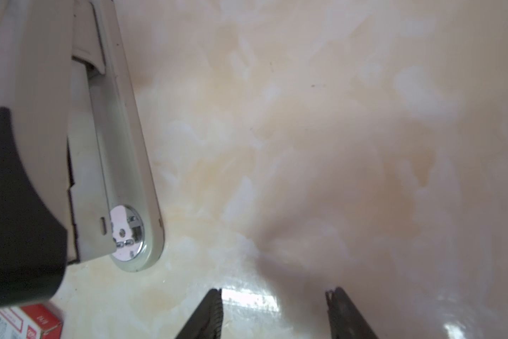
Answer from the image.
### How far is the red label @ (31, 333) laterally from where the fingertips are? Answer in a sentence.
I'd say 15.7 cm left.

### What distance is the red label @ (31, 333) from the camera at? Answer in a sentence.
The red label @ (31, 333) sits about 15.5 cm away.

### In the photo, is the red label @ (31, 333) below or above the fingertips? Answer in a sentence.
The red label @ (31, 333) appears below the fingertips in the photo.

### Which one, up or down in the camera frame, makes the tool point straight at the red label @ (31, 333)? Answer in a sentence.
That's a move down.

